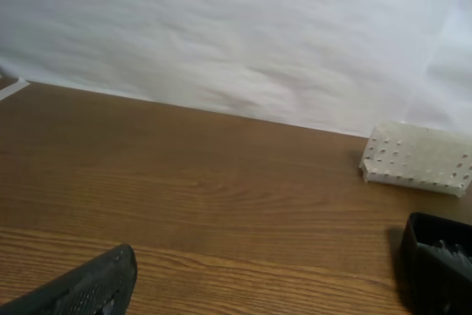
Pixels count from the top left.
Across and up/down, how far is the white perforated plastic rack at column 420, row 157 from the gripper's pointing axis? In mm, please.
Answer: Move 221 millimetres to the right and 132 millimetres down.
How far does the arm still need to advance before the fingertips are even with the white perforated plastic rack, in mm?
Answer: 357 millimetres in the pointing direction.
